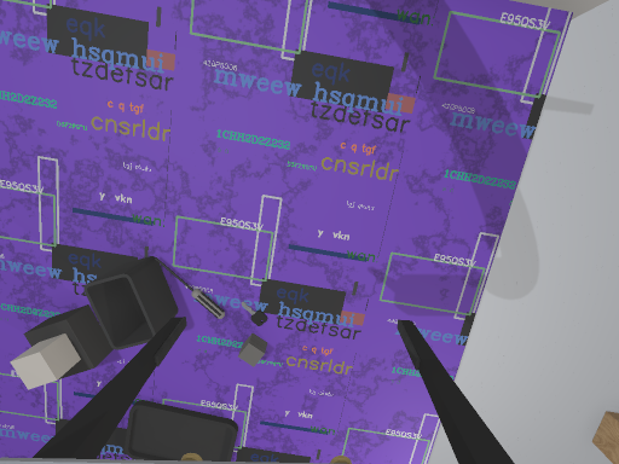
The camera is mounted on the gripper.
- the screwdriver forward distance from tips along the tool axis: 29 cm
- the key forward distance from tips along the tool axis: 30 cm
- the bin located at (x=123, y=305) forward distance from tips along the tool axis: 29 cm
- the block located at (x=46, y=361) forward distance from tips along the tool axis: 22 cm
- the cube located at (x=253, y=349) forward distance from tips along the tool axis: 28 cm
